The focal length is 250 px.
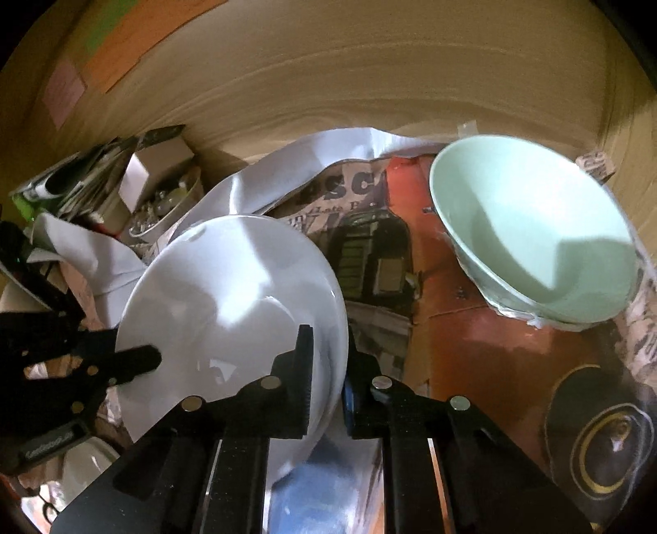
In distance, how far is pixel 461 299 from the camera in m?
0.130

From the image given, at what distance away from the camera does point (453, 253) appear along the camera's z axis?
0.484 feet

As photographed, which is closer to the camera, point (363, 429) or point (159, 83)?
point (363, 429)

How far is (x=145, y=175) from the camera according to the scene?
0.613 feet

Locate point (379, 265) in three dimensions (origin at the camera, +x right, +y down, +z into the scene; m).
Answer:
(0.037, -0.004, 0.159)

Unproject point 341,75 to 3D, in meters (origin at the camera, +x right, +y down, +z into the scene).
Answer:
(0.015, -0.156, 0.157)

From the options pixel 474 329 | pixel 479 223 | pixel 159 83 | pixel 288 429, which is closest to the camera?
pixel 288 429

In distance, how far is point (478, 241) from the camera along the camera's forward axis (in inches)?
5.54

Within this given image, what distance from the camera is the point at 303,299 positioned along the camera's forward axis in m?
0.140

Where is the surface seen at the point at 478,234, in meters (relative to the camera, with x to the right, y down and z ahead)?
(0.103, -0.025, 0.143)

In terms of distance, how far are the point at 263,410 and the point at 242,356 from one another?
89mm

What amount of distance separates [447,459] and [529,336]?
9.8 centimetres

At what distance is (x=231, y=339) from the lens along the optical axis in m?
0.155

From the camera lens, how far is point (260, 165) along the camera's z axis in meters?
0.196

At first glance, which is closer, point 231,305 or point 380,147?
point 231,305

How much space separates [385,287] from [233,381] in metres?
0.111

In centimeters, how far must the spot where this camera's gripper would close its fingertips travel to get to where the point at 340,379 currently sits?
4.4

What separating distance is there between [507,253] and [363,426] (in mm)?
144

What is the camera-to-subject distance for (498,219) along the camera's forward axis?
0.146 meters

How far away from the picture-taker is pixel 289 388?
0.078 metres

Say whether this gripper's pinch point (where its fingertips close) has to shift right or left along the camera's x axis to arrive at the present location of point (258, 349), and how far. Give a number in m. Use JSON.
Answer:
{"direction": "left", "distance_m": 0.040}

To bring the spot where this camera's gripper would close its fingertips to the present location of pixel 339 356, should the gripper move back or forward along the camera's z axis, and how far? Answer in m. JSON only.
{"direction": "back", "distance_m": 0.039}

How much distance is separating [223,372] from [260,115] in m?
0.218

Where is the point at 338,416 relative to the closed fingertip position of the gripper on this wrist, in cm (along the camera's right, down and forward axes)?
(0.8, 3.8, -1.5)

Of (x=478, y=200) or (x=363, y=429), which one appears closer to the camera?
(x=363, y=429)

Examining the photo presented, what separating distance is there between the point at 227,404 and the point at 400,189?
0.200 m

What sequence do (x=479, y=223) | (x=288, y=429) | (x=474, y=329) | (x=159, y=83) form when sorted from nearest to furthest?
(x=288, y=429), (x=474, y=329), (x=479, y=223), (x=159, y=83)
